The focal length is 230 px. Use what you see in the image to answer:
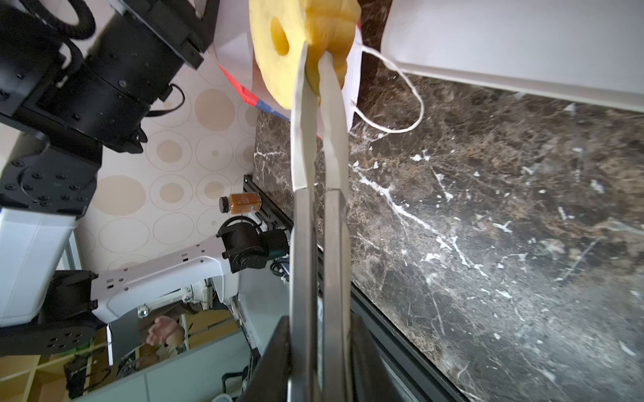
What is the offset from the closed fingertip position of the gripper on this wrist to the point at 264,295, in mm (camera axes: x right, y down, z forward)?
(-174, 225, 590)

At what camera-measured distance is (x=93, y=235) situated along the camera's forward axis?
0.57 meters

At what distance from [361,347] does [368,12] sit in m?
0.39

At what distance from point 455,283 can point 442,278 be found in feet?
0.05

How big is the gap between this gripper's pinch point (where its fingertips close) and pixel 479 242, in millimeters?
216

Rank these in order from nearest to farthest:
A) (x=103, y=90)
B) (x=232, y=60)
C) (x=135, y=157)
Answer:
(x=103, y=90), (x=232, y=60), (x=135, y=157)

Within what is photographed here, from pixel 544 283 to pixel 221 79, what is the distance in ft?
2.31

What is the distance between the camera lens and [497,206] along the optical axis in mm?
220

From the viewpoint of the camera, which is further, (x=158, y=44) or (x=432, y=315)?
(x=432, y=315)

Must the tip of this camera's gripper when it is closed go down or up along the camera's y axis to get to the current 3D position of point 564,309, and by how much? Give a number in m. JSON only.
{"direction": "down", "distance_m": 0.037}

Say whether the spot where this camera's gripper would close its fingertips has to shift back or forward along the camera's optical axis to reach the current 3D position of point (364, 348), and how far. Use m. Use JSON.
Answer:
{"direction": "back", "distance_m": 0.023}

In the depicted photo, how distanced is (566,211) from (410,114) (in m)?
0.17

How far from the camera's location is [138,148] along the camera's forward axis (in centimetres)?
23.7

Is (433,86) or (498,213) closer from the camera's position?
(498,213)

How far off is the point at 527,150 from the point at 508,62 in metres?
0.08

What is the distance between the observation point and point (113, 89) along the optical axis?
0.20 metres

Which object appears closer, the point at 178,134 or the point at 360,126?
the point at 360,126

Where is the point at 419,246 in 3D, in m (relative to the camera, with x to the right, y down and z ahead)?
(0.124, 0.056, 0.286)

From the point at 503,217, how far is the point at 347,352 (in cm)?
22.3

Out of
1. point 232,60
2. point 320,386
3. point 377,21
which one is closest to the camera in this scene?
point 320,386

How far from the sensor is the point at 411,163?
0.29 meters

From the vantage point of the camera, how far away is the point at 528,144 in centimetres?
19.9

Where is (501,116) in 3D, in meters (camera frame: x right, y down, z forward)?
(0.169, -0.073, 0.212)

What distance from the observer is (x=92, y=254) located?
22.86 inches

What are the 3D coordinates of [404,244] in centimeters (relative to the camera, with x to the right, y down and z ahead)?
(11.1, 5.6, 30.2)

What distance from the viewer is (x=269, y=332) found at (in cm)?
67.3

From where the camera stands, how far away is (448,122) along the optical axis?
0.25m
